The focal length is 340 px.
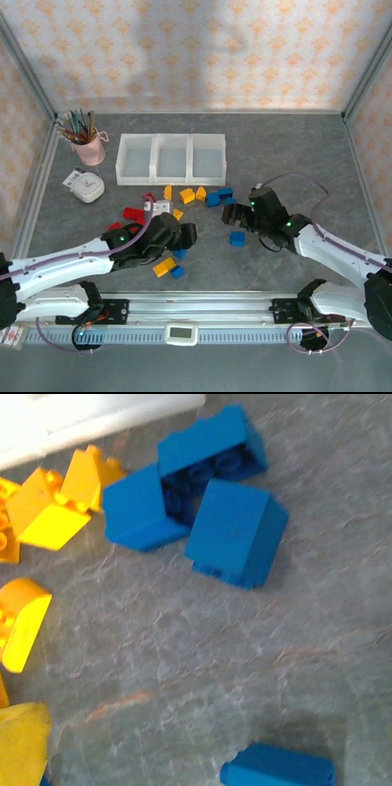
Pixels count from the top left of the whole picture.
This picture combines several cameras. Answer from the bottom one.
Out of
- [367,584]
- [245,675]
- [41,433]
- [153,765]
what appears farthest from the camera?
[41,433]

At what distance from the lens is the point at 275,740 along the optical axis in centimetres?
16.0

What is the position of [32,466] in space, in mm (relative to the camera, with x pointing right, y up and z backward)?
(-131, 99, -282)

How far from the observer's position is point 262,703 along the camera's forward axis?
0.17m

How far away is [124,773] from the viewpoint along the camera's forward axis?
0.20 metres

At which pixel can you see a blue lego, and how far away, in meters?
(278,775), 0.130 meters

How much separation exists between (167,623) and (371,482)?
129mm

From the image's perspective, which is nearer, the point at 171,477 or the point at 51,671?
the point at 171,477

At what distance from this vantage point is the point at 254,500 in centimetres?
14.6

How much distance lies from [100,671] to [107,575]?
6.2 centimetres

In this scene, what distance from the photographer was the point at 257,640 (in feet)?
0.56

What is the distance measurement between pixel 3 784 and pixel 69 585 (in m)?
0.18

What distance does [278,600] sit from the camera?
16.7cm

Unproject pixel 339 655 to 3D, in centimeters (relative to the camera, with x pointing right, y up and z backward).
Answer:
(6.5, -3.0, -14.9)

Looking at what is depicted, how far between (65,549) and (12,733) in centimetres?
18.8

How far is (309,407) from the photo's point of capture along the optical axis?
0.555ft

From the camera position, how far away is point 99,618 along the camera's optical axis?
0.23m

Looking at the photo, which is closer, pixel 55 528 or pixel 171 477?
pixel 171 477
